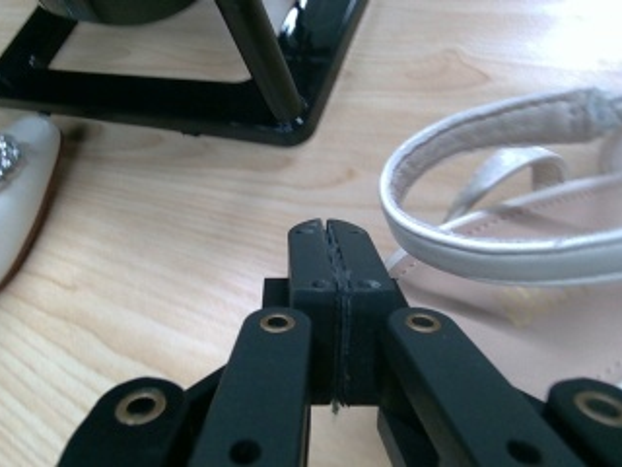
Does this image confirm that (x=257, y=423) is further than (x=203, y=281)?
No

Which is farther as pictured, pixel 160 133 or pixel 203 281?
pixel 160 133

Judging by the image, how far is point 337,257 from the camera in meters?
0.094

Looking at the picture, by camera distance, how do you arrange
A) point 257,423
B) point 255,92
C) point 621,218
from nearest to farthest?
point 257,423, point 621,218, point 255,92

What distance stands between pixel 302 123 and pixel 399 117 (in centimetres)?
4.6

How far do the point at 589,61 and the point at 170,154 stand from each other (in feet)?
0.683

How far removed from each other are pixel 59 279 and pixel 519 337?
0.717ft

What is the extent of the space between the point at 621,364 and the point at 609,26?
149 millimetres

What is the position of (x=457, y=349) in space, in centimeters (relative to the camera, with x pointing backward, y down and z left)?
(-6.6, 1.8, -2.3)

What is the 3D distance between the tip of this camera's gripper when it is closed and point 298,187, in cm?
9.4

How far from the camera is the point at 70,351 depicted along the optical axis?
198mm

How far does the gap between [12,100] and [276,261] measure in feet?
0.791

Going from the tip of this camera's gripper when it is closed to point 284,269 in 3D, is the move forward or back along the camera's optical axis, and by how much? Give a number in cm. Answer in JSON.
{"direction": "forward", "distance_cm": 7.3}

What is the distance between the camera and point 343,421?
0.507ft

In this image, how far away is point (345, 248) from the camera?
96 mm

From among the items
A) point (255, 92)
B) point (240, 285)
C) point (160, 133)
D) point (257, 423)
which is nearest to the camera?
point (257, 423)

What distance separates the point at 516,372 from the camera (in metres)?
0.147

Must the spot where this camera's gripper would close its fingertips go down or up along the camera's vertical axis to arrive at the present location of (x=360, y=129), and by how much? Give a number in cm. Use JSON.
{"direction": "up", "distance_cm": 5.7}

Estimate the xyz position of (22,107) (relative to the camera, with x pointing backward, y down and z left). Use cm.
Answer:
(-28.8, -8.9, 20.5)

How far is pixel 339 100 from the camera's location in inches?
8.57

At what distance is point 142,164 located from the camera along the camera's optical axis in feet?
0.777

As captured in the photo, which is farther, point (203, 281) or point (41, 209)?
point (41, 209)

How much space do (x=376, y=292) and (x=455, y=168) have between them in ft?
0.405

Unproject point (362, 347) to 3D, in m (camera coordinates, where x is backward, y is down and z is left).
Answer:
(-0.080, 0.021, -0.010)

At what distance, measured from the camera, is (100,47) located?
0.980ft

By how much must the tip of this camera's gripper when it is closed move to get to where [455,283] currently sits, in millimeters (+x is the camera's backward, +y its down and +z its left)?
(-53, 13, -52)

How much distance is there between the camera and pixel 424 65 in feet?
0.696
